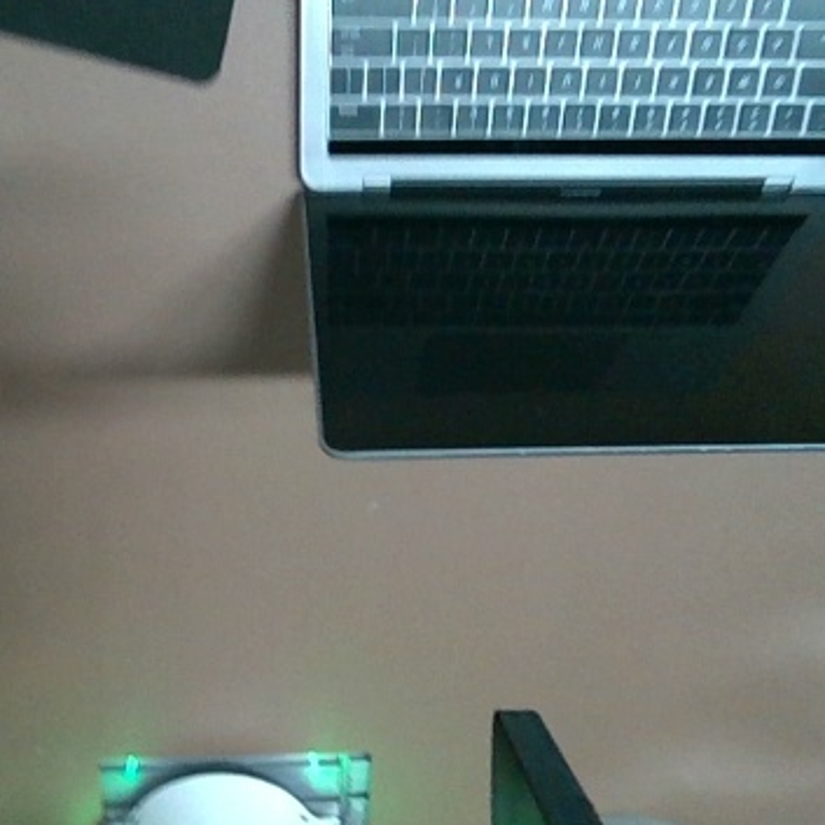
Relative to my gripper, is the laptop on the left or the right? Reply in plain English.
Horizontally, the laptop is offset from the gripper to the right.
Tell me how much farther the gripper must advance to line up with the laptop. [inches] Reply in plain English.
Moving straight along its axis, the tool tip reaches the level of the laptop after 12.4 inches.
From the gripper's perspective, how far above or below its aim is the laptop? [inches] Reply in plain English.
The up/down move of the end effector in its own frame that lines it up with the laptop is 8.4 inches up.
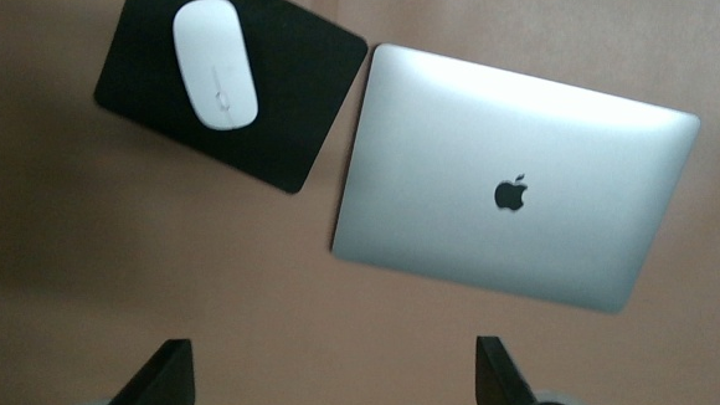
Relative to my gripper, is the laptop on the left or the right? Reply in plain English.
Horizontally, the laptop is offset from the gripper to the right.
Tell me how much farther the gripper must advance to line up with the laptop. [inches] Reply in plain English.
Moving straight along its axis, the tool tip reaches the level of the laptop after 11.4 inches.
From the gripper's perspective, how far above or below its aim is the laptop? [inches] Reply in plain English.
The up/down move of the end effector in its own frame that lines it up with the laptop is 0.9 inches up.
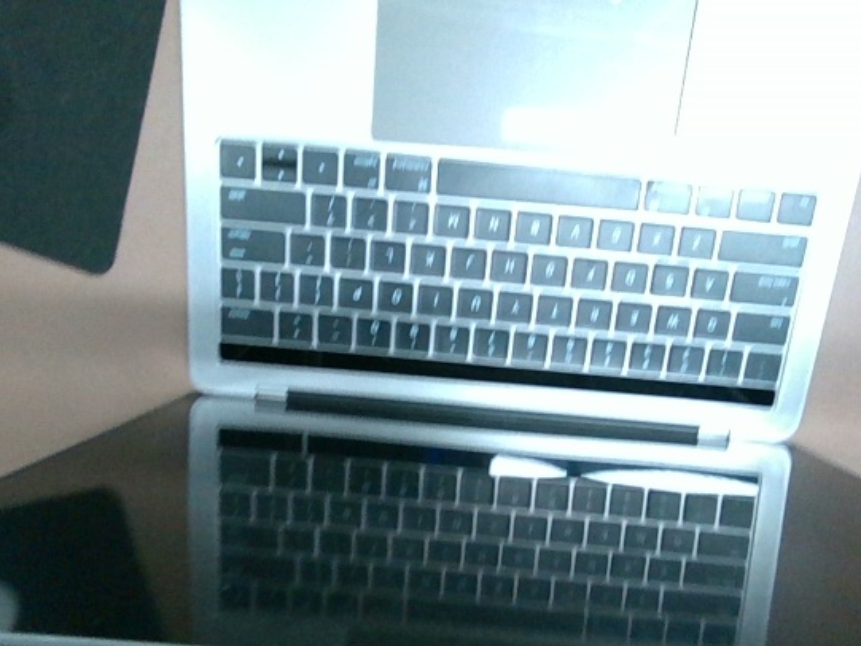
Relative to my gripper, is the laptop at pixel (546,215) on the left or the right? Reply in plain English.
Horizontally, the laptop at pixel (546,215) is offset from the gripper to the right.
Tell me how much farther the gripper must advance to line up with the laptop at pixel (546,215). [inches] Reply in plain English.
Moving straight along its axis, the tool tip reaches the level of the laptop at pixel (546,215) after 5.1 inches.
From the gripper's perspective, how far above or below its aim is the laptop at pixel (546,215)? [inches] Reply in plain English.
The up/down move of the end effector in its own frame that lines it up with the laptop at pixel (546,215) is 5.1 inches up.
